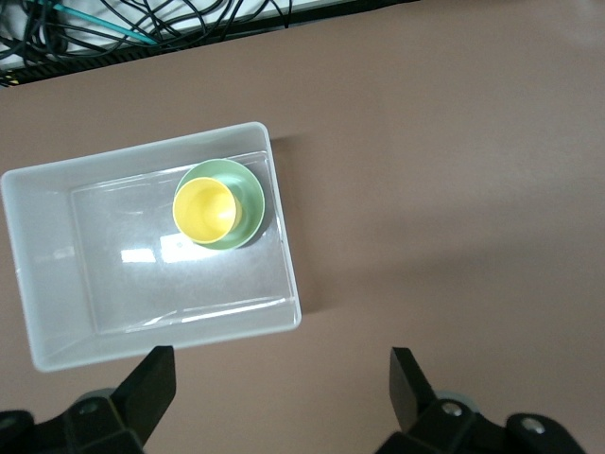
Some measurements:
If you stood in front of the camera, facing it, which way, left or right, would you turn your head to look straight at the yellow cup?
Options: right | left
right
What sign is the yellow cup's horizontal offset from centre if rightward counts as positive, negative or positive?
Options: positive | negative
negative
